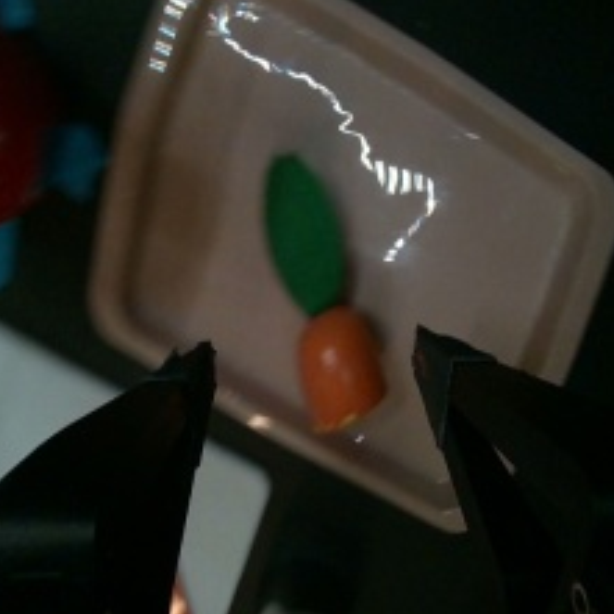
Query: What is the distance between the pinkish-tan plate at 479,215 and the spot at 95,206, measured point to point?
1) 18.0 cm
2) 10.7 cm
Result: 1
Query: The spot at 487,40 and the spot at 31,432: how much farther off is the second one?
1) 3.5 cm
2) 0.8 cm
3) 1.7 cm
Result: 1
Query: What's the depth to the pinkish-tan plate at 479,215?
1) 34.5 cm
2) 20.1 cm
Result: 2
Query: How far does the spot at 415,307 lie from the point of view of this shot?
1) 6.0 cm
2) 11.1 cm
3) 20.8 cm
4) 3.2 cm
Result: 3
